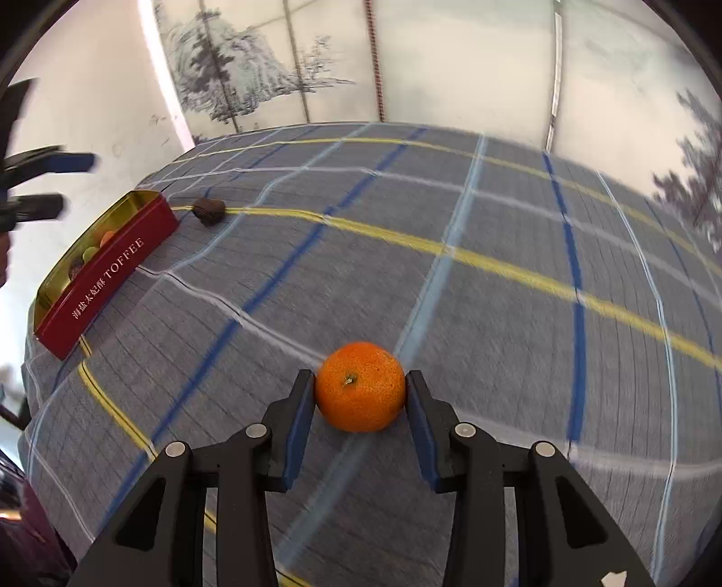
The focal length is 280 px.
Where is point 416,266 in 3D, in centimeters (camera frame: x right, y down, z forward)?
(3.8, -2.7, 18.4)

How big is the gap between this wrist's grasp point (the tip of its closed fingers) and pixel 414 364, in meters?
0.03

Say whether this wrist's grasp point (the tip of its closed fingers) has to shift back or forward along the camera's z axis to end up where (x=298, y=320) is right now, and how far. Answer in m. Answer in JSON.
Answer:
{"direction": "forward", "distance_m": 0.037}

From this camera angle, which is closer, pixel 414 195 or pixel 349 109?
pixel 414 195

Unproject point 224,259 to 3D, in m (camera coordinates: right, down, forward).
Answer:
(-0.117, -0.041, 0.216)

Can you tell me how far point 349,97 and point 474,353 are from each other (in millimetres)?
963

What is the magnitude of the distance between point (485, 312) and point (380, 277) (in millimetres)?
71

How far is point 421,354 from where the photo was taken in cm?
14.4

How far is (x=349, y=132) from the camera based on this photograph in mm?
405

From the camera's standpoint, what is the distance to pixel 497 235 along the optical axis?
19.7cm

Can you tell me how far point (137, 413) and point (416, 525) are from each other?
0.594 feet

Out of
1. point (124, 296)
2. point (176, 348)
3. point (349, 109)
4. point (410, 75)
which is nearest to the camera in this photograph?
point (176, 348)

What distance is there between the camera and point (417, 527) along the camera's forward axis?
90 millimetres

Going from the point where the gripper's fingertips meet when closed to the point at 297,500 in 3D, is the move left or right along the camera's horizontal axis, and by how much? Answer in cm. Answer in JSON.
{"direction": "left", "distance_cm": 3.0}

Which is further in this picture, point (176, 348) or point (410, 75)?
point (410, 75)

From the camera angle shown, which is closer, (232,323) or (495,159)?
(232,323)

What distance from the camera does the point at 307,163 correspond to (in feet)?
1.07

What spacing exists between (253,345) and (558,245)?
244mm

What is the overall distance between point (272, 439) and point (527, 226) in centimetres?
24.2

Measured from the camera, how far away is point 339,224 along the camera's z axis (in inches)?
8.83

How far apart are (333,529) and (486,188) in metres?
0.30

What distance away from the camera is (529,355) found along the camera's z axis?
13.3 cm

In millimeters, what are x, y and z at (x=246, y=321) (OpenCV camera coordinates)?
(-75, 10, 170)

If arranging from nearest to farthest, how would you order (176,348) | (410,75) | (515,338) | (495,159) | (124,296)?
(515,338) → (176,348) → (124,296) → (495,159) → (410,75)

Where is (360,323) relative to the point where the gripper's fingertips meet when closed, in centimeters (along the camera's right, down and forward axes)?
(-0.1, -2.6, 3.1)

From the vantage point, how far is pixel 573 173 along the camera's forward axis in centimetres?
27.5

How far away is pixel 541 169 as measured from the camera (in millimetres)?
278
